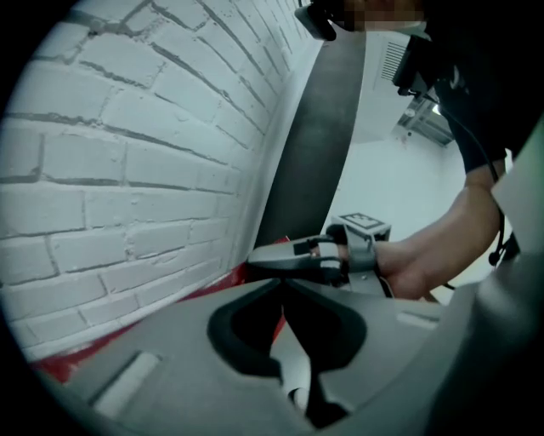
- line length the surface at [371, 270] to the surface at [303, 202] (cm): 29
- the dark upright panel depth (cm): 35
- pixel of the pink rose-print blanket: not found
